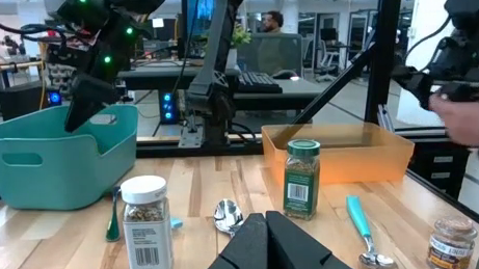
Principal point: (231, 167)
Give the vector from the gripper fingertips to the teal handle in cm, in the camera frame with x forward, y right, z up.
(37.4, 16.7, -3.8)
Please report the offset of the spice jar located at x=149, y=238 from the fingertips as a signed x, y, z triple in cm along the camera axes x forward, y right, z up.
(23.1, -9.4, -5.3)
